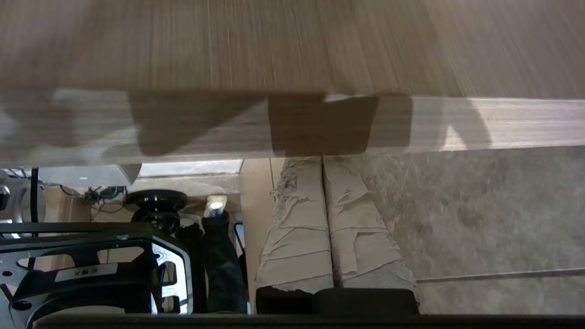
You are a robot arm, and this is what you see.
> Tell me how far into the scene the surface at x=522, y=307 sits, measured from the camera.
Close to 0.286 m.
